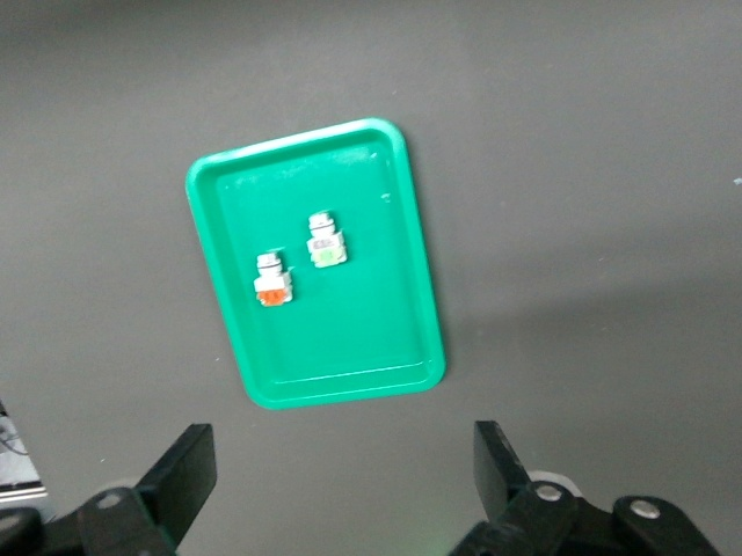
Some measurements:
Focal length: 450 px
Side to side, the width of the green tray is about 26.3 cm.
